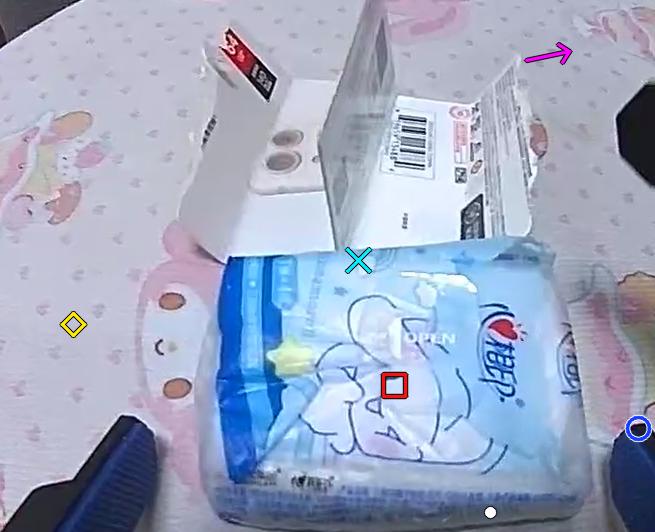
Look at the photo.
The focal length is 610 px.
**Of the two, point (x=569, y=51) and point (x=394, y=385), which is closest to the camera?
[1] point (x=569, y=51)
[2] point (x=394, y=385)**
[2] point (x=394, y=385)

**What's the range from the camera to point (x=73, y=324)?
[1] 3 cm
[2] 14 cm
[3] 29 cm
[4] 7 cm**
[2] 14 cm

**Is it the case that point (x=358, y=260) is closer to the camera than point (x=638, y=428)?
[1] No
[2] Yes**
[1] No

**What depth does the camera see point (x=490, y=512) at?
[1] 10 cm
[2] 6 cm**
[1] 10 cm

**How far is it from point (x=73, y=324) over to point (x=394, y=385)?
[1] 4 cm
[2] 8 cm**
[2] 8 cm

